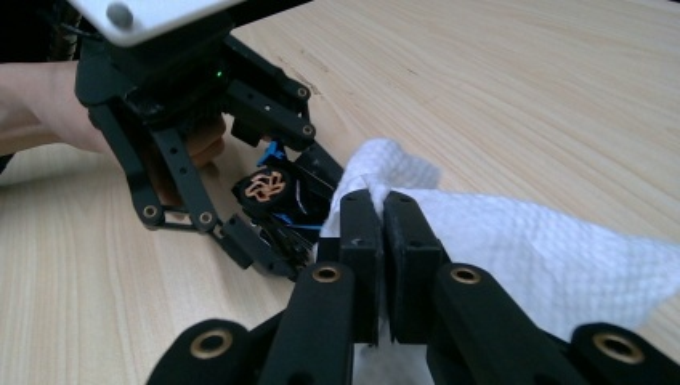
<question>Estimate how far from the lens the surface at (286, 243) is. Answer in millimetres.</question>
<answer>163</answer>
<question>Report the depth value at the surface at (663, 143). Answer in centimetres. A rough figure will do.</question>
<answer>21</answer>
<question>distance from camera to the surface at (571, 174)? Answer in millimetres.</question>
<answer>206</answer>
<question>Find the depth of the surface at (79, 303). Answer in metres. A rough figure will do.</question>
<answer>0.19</answer>
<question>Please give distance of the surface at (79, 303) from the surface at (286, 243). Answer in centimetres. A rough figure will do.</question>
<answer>13</answer>
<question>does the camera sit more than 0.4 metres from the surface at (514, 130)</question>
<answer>No.</answer>
